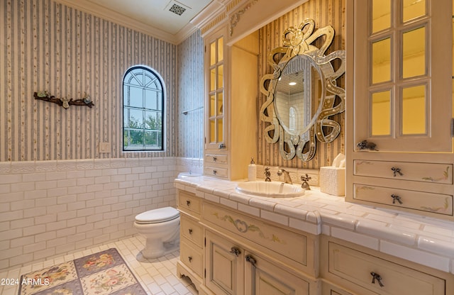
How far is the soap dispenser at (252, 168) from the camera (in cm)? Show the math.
Opposite edges: (252, 157), (252, 181)
True size ≈ 21.6 cm
Size in pixels = 181 - 157 = 24 px
Focal length ≈ 200 px
Distance from the camera = focal length * true size / size in pixels = 200 * 21.6 / 24 = 180.0 cm
